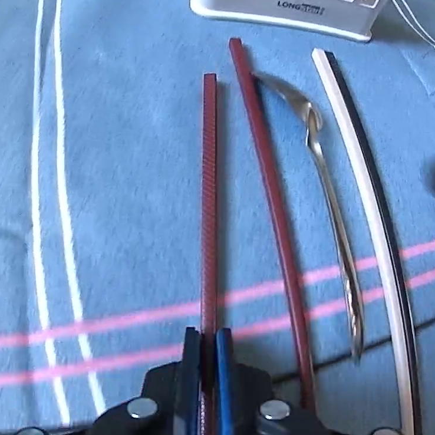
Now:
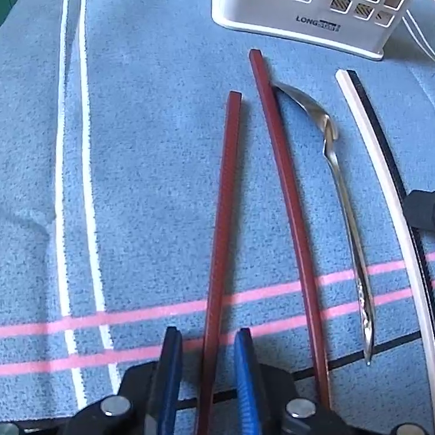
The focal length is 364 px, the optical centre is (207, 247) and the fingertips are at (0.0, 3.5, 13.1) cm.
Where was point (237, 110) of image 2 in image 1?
[217, 102]
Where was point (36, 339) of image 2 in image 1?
[18, 350]
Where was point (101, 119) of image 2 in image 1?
[76, 123]
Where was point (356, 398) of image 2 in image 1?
[344, 400]
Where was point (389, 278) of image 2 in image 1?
[378, 273]
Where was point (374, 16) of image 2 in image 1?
out of view
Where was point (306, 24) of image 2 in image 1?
[288, 9]
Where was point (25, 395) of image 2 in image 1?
[10, 406]
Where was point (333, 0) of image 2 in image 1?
out of view
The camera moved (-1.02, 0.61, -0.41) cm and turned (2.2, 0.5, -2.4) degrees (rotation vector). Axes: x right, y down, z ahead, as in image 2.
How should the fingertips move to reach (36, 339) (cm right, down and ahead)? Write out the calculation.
Match in image 1: (18, 350)
Lens distortion: too large to triangulate
Estimated depth ≈ 12.3 cm
Right of the camera ≈ -6.4 cm
Down from the camera ≈ 3.4 cm
From the fingertips = (right, down, depth) − fingertips = (-6.4, 3.4, 12.3) − (0.0, 3.5, 13.1) = (-6.4, -0.1, -0.8) cm
Between the fingers? no
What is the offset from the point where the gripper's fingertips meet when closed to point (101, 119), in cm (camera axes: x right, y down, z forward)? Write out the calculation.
Match in image 1: (76, 123)
Lens distortion: too large to triangulate
Estimated depth ≈ 17.0 cm
Right of the camera ≈ -5.3 cm
Down from the camera ≈ -6.5 cm
From the fingertips = (right, down, depth) − fingertips = (-5.3, -6.5, 17.0) − (0.0, 3.5, 13.1) = (-5.3, -10.0, 3.9) cm
Between the fingers? no
